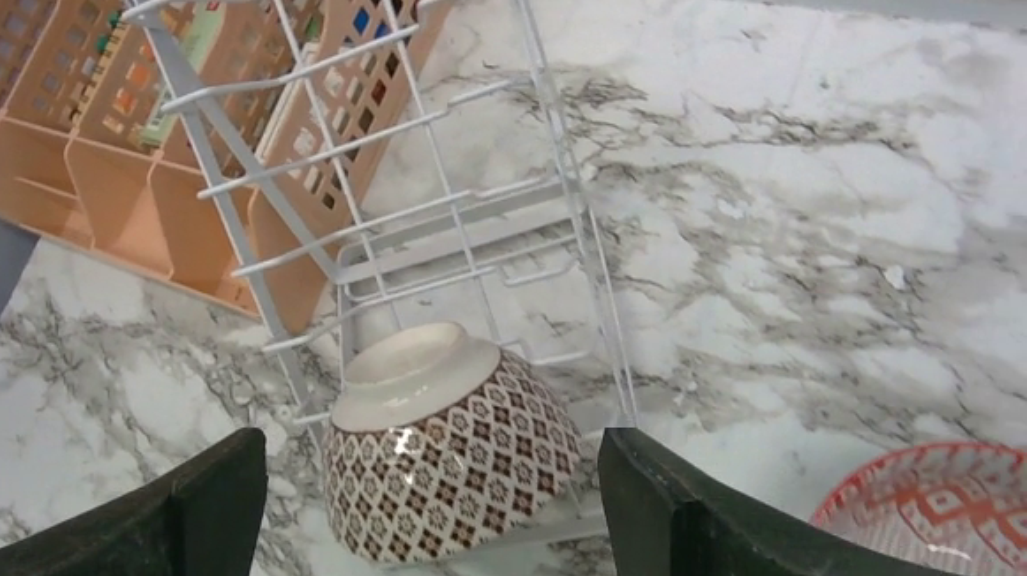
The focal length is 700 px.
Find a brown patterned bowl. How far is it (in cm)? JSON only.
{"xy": [451, 442], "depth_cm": 25.2}
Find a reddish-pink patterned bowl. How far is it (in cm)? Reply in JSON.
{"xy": [943, 507], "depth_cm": 29.0}
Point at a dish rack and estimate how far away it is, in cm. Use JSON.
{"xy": [464, 251], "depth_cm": 41.7}
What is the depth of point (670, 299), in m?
0.372
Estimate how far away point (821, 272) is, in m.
0.350
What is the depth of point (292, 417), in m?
0.434
